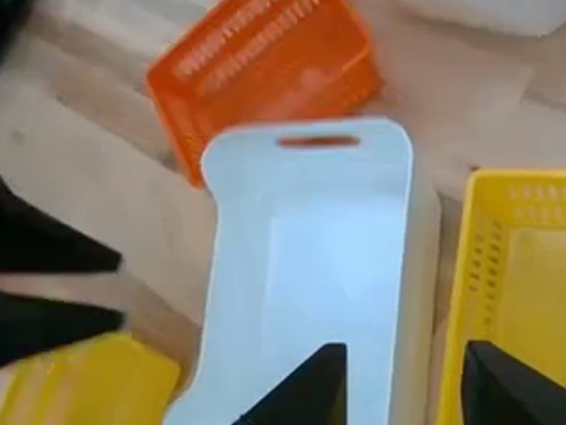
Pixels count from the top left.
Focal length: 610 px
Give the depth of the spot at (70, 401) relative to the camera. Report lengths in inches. approximately 19.8 inches
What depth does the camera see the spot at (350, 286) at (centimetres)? approximately 40.9 centimetres
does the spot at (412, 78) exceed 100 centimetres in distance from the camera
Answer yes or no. no
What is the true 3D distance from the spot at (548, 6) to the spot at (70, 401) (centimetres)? approximately 45.0 centimetres
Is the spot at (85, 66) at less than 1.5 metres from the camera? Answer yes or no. yes
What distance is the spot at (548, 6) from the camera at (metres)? approximately 0.352 metres
